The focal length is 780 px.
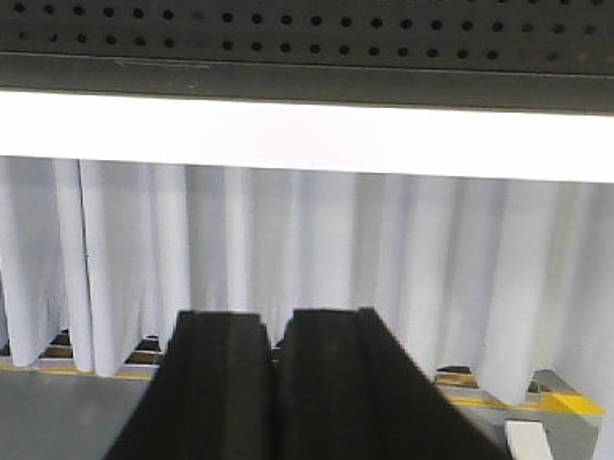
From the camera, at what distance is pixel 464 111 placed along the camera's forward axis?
442mm

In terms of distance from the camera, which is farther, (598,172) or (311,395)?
(598,172)

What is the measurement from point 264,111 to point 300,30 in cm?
5.0

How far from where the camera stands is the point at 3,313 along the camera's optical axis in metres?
1.425

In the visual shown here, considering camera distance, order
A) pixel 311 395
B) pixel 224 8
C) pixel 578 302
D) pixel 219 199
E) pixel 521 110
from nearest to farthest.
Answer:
pixel 311 395, pixel 224 8, pixel 521 110, pixel 219 199, pixel 578 302

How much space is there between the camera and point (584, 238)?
1327mm

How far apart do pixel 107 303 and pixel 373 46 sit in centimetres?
103.8

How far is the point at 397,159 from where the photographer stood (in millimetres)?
430

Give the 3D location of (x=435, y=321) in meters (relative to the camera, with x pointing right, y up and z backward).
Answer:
(0.220, -0.155, -1.379)

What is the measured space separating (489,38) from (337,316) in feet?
1.097

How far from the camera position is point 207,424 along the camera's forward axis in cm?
8.9

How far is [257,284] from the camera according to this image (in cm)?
135.9

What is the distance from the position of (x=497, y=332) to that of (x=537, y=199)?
27.0 centimetres

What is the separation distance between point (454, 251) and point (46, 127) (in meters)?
0.985

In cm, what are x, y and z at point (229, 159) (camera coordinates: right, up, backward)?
(-4.3, 3.9, -42.7)

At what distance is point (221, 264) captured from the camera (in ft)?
4.455

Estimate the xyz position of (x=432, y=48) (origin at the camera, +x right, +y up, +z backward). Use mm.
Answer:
(68, 98, -420)

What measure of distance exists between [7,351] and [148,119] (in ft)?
3.857

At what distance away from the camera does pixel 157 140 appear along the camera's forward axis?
42.7 centimetres

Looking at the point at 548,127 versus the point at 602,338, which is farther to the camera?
the point at 602,338

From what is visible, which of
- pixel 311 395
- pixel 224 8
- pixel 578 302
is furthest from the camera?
pixel 578 302

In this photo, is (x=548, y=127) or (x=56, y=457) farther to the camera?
(x=56, y=457)

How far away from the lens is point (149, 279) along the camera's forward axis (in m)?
1.397
